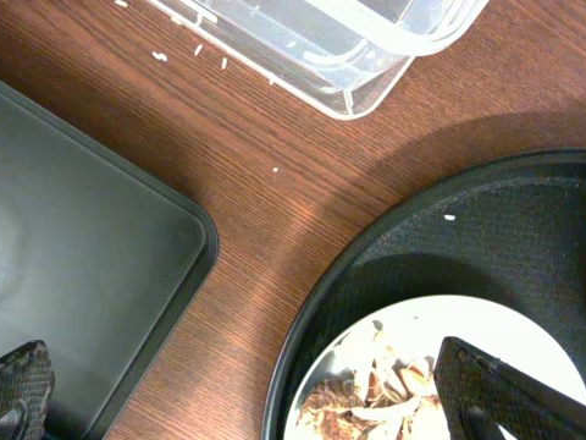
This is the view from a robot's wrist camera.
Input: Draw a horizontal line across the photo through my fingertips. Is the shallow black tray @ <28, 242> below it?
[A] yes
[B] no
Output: B
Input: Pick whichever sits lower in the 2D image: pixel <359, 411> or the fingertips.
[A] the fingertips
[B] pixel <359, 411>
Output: B
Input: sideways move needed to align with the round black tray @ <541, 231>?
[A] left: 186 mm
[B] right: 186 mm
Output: B
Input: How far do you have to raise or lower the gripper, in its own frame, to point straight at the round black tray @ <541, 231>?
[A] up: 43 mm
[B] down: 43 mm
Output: B
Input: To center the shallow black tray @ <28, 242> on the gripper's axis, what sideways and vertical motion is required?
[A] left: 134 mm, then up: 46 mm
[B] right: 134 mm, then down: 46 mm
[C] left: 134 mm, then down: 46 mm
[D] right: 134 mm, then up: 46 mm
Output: C
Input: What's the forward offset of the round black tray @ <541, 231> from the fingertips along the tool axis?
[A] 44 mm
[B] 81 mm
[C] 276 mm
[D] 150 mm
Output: D
